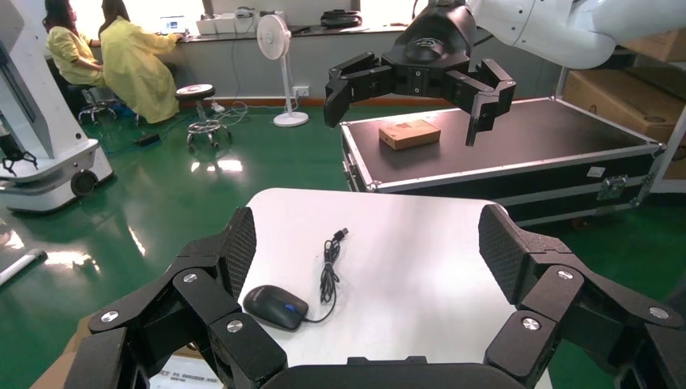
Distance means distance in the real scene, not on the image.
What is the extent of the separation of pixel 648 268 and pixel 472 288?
1605mm

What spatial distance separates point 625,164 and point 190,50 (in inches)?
149.72

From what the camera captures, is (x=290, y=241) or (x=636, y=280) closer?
(x=290, y=241)

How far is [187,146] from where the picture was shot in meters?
2.90

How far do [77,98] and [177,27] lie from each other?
138.2 cm

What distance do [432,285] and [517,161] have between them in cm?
107.8

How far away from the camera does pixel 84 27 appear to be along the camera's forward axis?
349.1 centimetres

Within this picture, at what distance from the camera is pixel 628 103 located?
1.95 metres

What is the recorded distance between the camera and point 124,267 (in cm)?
173.7

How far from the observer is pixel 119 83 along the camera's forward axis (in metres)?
3.13

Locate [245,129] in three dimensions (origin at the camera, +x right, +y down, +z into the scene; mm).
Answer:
(-897, -634, 3206)

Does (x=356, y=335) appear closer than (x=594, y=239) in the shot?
Yes

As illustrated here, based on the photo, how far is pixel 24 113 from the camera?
80.65 inches

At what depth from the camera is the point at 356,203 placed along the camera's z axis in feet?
2.58

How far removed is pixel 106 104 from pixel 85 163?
5.761ft

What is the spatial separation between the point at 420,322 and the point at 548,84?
339.8 cm

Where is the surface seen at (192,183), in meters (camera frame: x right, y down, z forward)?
(-1.039, -0.105, 2.416)

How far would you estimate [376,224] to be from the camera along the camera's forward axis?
72.0cm

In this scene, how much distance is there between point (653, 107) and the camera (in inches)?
74.83

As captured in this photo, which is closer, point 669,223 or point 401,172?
point 401,172

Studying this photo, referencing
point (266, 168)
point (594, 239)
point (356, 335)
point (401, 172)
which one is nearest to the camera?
point (356, 335)

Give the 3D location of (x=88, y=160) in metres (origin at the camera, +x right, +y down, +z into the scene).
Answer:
(-1.739, -0.258, 2.376)

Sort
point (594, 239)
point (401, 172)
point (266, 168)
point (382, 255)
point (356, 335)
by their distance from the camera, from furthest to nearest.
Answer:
point (266, 168), point (594, 239), point (401, 172), point (382, 255), point (356, 335)
